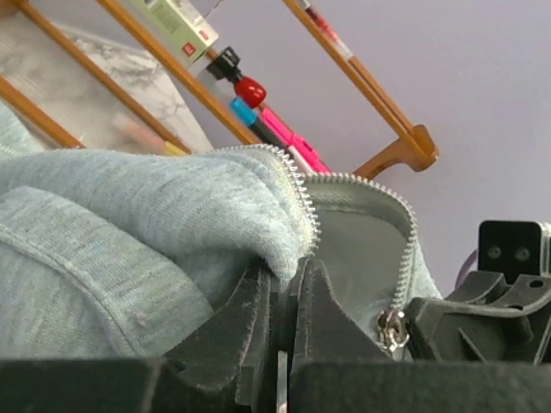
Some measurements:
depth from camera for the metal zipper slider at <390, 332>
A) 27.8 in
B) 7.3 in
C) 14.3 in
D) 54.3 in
B
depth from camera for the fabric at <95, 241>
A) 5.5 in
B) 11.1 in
A
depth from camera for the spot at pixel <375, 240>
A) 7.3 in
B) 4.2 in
A
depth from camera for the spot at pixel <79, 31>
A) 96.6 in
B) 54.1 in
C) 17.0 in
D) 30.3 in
D
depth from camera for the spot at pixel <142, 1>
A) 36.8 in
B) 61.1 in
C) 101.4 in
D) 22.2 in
D
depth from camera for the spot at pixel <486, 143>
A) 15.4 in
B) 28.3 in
B
